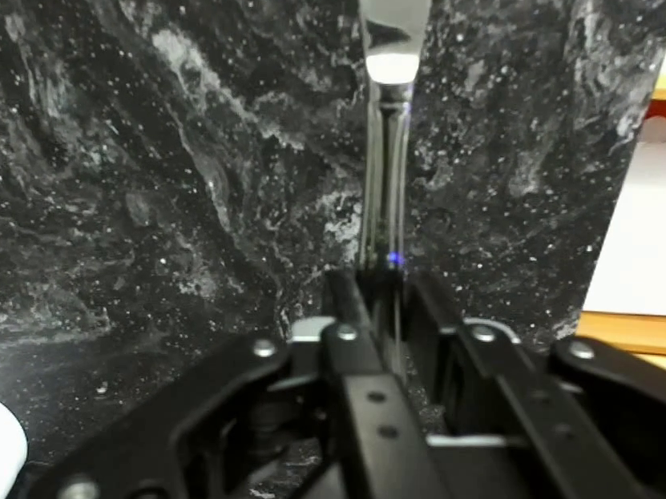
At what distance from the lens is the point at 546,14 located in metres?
0.209

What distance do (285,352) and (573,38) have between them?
0.530 ft

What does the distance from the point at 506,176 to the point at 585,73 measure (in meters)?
0.044

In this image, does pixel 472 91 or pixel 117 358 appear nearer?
pixel 472 91

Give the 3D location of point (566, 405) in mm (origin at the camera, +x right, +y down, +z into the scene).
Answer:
(39, 26, 102)

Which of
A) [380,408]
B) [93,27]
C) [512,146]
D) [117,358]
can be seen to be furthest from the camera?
[117,358]

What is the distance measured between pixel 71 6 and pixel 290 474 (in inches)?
9.13

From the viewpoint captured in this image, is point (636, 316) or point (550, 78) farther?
point (636, 316)

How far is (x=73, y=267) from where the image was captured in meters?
0.247

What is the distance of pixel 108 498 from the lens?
0.079 metres

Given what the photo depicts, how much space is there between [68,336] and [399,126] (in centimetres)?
18.6

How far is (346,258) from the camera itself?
24.6 cm

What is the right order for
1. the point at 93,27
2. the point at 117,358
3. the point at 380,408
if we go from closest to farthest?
the point at 380,408 → the point at 93,27 → the point at 117,358

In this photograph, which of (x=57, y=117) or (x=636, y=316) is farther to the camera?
(x=636, y=316)

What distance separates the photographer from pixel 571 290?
25.3 centimetres

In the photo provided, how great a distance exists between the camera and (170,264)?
0.809 ft

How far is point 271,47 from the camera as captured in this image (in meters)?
0.211

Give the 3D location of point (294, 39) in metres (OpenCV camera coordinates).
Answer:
(-0.014, -0.075, 0.210)

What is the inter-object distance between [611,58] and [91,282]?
22.1 cm

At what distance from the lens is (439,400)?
0.145 meters

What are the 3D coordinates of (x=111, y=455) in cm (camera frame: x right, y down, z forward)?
(-3.4, 3.2, 8.7)

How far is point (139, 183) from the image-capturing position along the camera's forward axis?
231 mm

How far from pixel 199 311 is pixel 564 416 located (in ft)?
0.604
